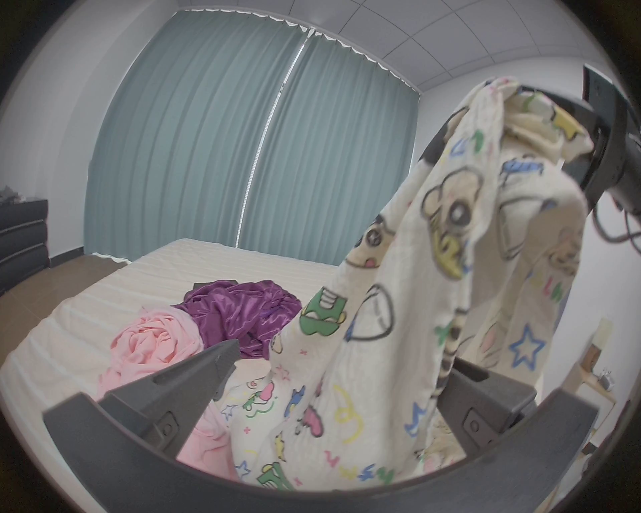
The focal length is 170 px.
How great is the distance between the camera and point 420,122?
5.407ft

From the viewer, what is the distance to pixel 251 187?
1333 mm

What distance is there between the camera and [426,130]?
1575mm

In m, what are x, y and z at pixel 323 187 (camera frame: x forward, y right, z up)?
(1.552, 0.036, 0.641)

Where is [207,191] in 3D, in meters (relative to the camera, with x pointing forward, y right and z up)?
(1.216, -0.912, 0.531)

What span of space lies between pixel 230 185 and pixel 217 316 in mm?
1346

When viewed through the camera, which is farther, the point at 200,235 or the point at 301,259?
the point at 301,259

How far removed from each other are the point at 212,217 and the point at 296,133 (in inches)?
40.94

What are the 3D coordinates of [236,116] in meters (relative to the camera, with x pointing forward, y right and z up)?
(1.120, -0.695, 1.176)

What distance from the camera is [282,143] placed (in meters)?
1.319

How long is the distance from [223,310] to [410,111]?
8.898 ft

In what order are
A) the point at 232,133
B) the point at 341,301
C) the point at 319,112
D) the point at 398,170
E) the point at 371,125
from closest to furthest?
1. the point at 341,301
2. the point at 232,133
3. the point at 319,112
4. the point at 371,125
5. the point at 398,170

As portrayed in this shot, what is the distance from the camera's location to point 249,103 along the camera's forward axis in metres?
1.114

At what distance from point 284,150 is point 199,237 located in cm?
104.7

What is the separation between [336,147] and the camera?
4.874 ft

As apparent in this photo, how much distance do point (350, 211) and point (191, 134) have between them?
163.4cm

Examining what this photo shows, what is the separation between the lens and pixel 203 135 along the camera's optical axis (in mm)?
1072

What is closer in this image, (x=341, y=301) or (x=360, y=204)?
(x=341, y=301)

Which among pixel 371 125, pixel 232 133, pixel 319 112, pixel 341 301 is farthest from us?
pixel 371 125

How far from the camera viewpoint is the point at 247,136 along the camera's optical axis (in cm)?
120.3

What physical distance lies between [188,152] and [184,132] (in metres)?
0.195

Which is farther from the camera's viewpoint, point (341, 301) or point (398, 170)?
point (398, 170)

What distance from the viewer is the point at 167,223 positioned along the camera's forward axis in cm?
115.3
